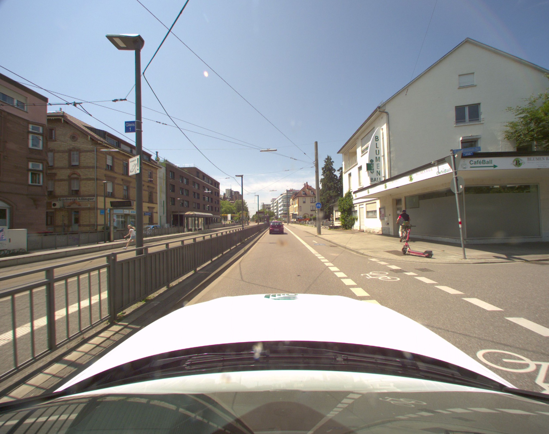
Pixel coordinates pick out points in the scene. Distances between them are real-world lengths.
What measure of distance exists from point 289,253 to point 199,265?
4465 mm

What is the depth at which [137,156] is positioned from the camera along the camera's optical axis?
12.1 ft

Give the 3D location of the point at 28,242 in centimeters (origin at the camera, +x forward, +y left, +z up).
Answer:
(1092, 1330, -140)

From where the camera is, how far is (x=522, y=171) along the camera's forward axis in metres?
8.49

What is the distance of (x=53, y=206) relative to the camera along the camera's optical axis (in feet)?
85.0

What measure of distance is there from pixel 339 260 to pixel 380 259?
65.2 inches

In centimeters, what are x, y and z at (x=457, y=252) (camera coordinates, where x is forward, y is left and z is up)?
(801, -699, -141)

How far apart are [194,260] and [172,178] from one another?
47229 mm

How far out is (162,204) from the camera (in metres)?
42.3

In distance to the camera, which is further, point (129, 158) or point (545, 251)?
point (545, 251)

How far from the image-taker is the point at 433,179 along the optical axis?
31.4 feet

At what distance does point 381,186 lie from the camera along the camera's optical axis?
41.7 feet

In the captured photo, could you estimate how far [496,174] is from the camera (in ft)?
29.0

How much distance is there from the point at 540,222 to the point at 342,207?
53.9 ft

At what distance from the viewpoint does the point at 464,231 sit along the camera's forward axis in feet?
31.4

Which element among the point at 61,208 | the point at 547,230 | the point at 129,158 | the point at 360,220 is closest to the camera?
the point at 129,158

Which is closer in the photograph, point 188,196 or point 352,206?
point 352,206

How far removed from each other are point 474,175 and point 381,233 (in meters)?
8.80

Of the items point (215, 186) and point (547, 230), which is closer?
point (547, 230)

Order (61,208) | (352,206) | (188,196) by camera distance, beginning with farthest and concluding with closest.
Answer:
(188,196), (61,208), (352,206)

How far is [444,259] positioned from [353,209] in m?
16.5

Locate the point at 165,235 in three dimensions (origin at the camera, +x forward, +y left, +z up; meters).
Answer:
(24.76, 13.57, -2.30)

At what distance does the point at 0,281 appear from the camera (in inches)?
247
